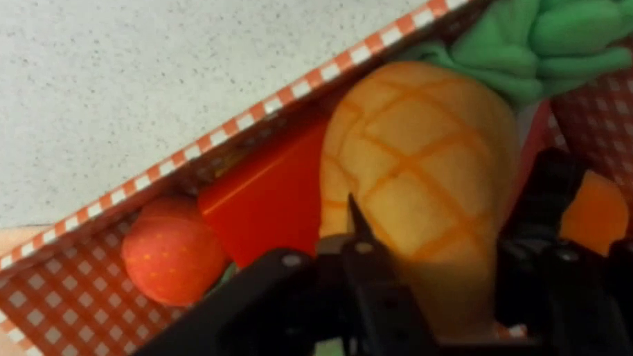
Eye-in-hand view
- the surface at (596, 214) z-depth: 0.22 m
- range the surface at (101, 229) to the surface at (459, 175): 0.18 m
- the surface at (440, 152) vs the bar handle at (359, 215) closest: Not in this picture
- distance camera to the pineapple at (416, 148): 0.14 m
